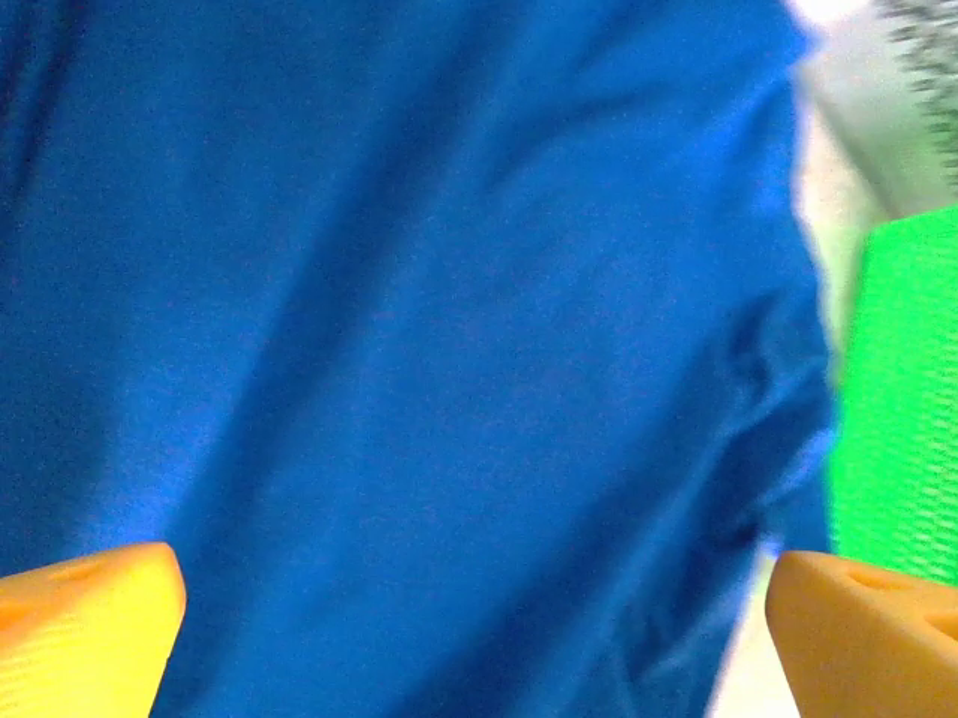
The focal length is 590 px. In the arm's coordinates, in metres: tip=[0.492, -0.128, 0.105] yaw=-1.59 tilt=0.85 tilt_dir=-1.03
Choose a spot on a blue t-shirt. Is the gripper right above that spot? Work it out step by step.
Blue t-shirt: at (410, 305)
Where the gripper would land: (267, 491)
Gap right in the picture ≈ 0.044 m
Gap up in the picture ≈ 0.048 m
Picture right, in the arm's axes = (cos(yaw), sin(yaw)) = (cos(-1.59), sin(-1.59)) = (-0.019, -1.000)
Picture up, in the arm's axes = (-sin(yaw), cos(yaw)) = (1.000, -0.019)
Move = gap right × picture right + gap up × picture up = 0.044 × (-0.019, -1.000) + 0.048 × (1.000, -0.019) = (0.047, -0.045) m
Goal = tip + move = (0.492, -0.128) + (0.047, -0.045) = (0.539, -0.173) m
Distance to move = √(0.047² + (-0.045)²) = 0.065 m
Lined up (within 0.02 m)? 0.065 ≥ 0.02, so no
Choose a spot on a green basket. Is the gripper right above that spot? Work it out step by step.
Green basket: at (895, 452)
Where the gripper would land: (267, 491)
Gap right in the picture ≈ 0.409 m
Gap up in the picture ≈ -0.036 m (as if seen from straight overhead; perspective puts the point's pixel above the landing spot)
Picture right, in the arm's axes = (cos(yaw), sin(yaw)) = (cos(-1.59), sin(-1.59)) = (-0.019, -1.000)
Picture up, in the arm's axes = (-sin(yaw), cos(yaw)) = (1.000, -0.019)
Move = gap right × picture right + gap up × picture up = 0.409 × (-0.019, -1.000) + (-0.036) × (1.000, -0.019) = (-0.044, -0.408) m
Goal = tip + move = (0.492, -0.128) + (-0.044, -0.408) = (0.448, -0.536) m
Distance to move = √((-0.044)² + (-0.408)²) = 0.410 m
Lined up (within 0.02 m)? 0.410 ≥ 0.02, so no
